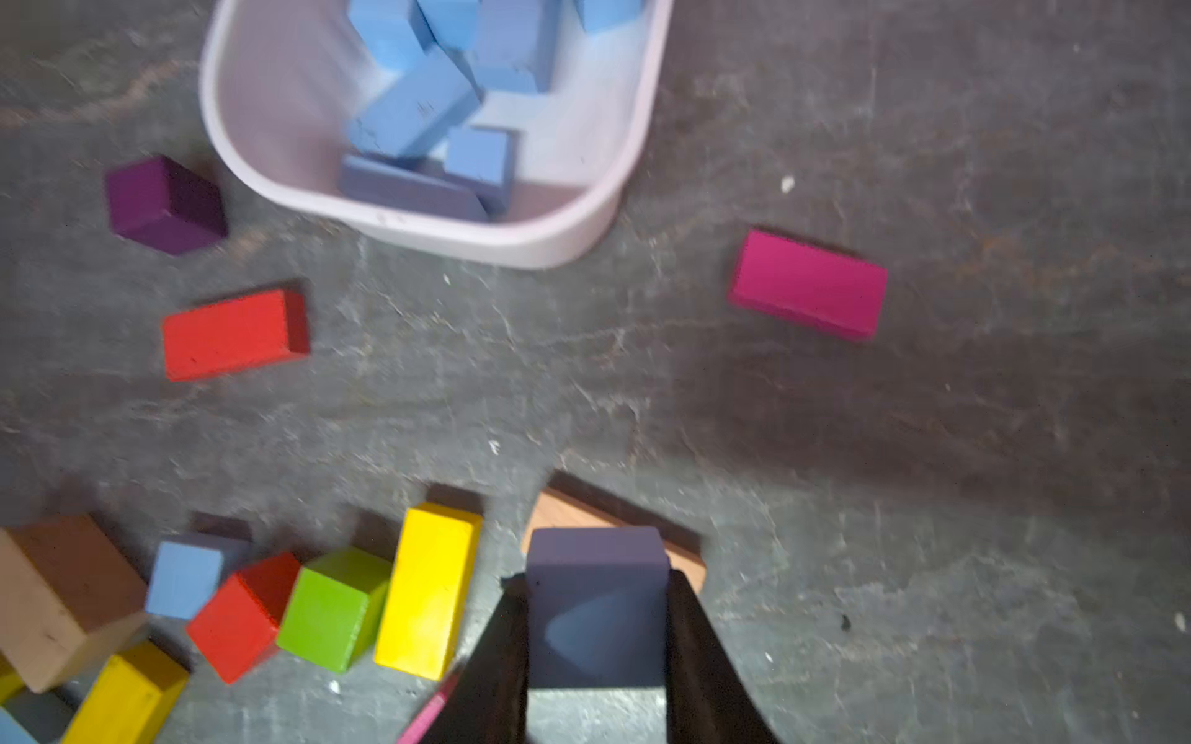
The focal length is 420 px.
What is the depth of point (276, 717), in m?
0.188
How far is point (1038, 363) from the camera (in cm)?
18.5
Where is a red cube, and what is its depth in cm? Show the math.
Position in the image: (233, 626)
Endpoints: (222, 586), (277, 634)
Span in the image = sqrt((277 - 222)**2 + (634 - 586)**2) = 73 px
True span ~ 2.9 cm
Distance from the camera = focal length * true span / span in the image = 420 * 2.9 / 73 = 16.7 cm
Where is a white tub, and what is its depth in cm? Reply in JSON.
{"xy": [291, 75], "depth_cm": 17.9}
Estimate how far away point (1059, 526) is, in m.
0.177
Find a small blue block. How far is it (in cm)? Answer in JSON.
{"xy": [196, 559], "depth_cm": 18.3}
